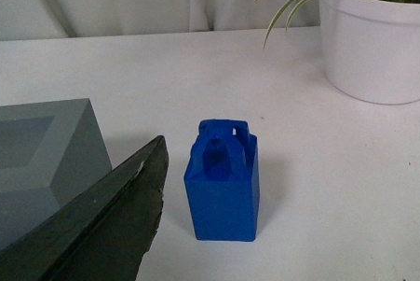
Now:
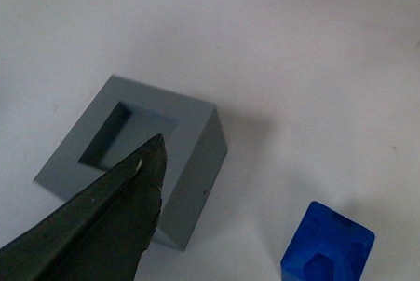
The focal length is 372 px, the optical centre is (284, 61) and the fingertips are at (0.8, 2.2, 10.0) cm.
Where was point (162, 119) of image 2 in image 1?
[34, 123]
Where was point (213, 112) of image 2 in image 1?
[88, 106]
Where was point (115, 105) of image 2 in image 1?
out of view
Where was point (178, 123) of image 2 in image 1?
[53, 120]
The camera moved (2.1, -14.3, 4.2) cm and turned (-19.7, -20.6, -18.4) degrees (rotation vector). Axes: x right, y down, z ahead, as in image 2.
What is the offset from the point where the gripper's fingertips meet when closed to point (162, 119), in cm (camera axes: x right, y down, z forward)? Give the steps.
Same point in image 1: (34, 123)
Lens distortion: small
With the camera's turn undone = (34, 123) rotated by (19.7, 20.6, 18.4) degrees = (204, -58)
Shift in y = -58 - 119 = -177 px
Pixels from centre = -58 - 61 = -119 px
Depth = (focal length × move down - pixels from centre × move ahead) / shift = (372 × (-14.3) - (-119) × 4.2) / (-177) = (-5319.6 - (-499.8)) / (-177) = -4819.8 / (-177) = 27.2 cm
Right of the camera = (x - centre x) × depth / focal length = (162 - 284) × 27.2 / 372 = -8.9 cm
Down from the camera = (y - centre y) × depth / focal length = (119 - 61) × 27.2 / 372 = 4.2 cm
From the fingertips = (right, down, depth) - fingertips = (-8.9, 4.2, 27.2) - (0.8, 2.2, 10.0) = (-9.7, 2.0, 17.2) cm
Between the fingers? no
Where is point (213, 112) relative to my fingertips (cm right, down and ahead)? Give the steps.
Same point in image 1: (88, 106)
Lens distortion: small
With the camera's turn undone = (88, 106) rotated by (19.7, 20.6, 18.4) degrees = (248, -60)
Shift in y = -60 - 112 = -172 px
Pixels from centre = -60 - 61 = -121 px
Depth = (focal length × move down - pixels from centre × move ahead) / shift = (372 × (-14.3) - (-121) × 4.2) / (-172) = (-5319.6 - (-508.2)) / (-172) = -4811.4 / (-172) = 28.0 cm
Right of the camera = (x - centre x) × depth / focal length = (213 - 284) × 28.0 / 372 = -5.3 cm
Down from the camera = (y - centre y) × depth / focal length = (112 - 61) × 28.0 / 372 = 3.8 cm
From the fingertips = (right, down, depth) - fingertips = (-5.3, 3.8, 28.0) - (0.8, 2.2, 10.0) = (-6.1, 1.6, 18.0) cm
Between the fingers? no
